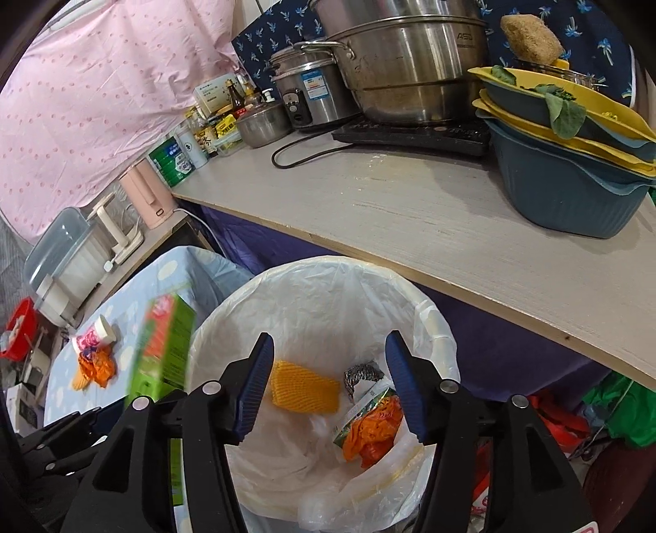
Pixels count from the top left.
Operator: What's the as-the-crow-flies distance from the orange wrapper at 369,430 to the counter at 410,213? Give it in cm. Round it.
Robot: 25
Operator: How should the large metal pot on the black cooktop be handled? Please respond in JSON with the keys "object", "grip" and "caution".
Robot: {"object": "large metal pot", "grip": "Hold it securely by its side handles and keep it level.", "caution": "Treat it as potentially hot and full until this has been checked."}
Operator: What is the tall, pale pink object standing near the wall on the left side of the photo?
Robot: It appears to be an electric kettle.
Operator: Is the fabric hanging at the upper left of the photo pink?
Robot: Yes, the fabric hanging at the upper left is pink.
